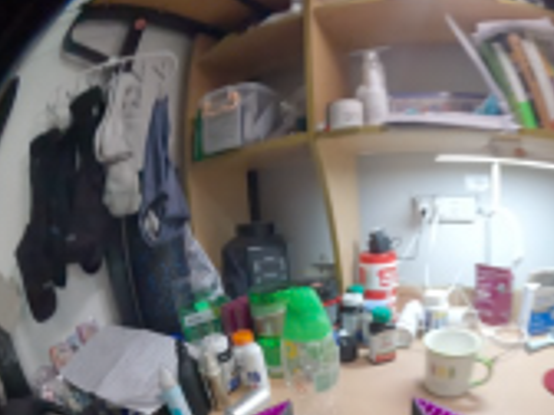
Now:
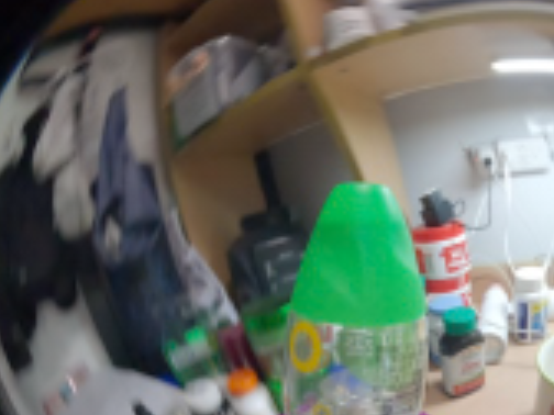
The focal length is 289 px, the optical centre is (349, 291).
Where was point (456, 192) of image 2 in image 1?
[397, 230]
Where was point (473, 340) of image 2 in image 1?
[388, 327]
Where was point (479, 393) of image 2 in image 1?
[392, 364]
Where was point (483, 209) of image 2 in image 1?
[412, 245]
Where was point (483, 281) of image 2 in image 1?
[406, 296]
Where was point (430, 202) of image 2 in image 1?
[375, 237]
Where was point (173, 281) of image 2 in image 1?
[183, 264]
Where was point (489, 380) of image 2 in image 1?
[399, 356]
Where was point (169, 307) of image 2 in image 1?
[181, 283]
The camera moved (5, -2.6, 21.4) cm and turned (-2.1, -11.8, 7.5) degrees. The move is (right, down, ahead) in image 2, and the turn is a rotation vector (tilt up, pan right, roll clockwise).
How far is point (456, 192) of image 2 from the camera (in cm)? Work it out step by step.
In image 1: (397, 230)
Lens distortion: too large to triangulate
Depth ~ 62.0 cm
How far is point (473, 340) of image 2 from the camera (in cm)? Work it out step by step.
In image 1: (388, 327)
Lens distortion: too large to triangulate
Depth ~ 31.0 cm
